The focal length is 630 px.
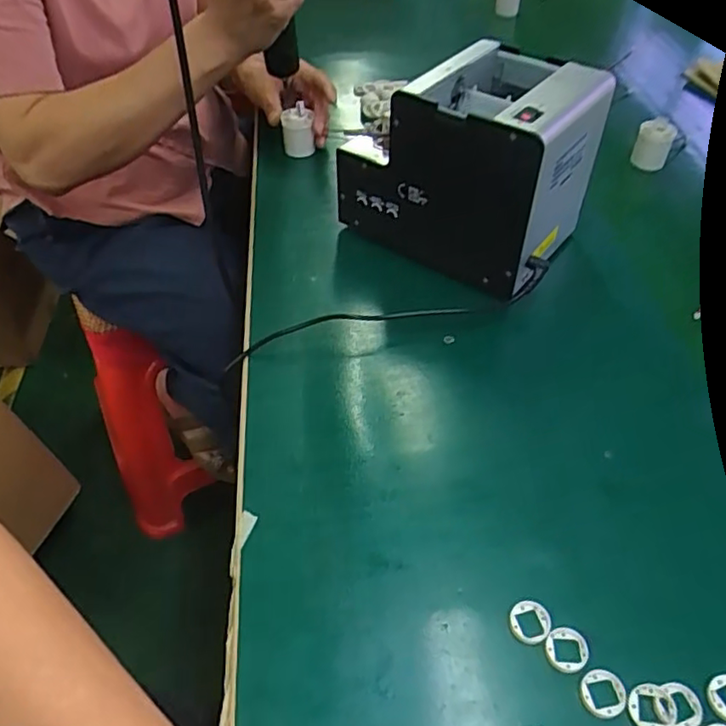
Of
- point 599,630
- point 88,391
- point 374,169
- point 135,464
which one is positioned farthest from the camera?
point 88,391

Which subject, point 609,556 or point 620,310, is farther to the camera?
point 620,310

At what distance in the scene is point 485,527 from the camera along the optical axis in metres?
0.384

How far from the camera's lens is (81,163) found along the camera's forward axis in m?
0.603

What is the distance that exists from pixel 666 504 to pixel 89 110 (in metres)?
0.582

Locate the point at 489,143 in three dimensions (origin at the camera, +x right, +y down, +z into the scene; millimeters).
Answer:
(90, -157, 447)

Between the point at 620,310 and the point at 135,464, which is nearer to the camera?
the point at 620,310

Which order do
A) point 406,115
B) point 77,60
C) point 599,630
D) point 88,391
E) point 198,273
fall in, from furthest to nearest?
point 88,391 > point 198,273 > point 77,60 > point 406,115 > point 599,630

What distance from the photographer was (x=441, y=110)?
45.6cm

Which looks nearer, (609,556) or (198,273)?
(609,556)

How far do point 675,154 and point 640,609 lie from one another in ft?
1.883

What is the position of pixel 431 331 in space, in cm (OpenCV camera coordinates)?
(5.4, -2.5, 49.3)

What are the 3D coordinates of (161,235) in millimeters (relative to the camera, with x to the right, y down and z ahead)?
(-250, -159, 780)

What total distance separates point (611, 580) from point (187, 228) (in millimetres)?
646

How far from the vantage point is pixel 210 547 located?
112.0 cm

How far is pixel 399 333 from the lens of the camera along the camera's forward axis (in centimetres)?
49.1

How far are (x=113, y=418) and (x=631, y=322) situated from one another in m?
0.792

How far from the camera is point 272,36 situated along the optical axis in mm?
575

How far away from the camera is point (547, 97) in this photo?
18.32 inches

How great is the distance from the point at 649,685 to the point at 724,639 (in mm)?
54

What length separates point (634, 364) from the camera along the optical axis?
49.8 centimetres

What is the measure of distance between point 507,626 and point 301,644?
0.113 meters

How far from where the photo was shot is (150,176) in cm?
76.3
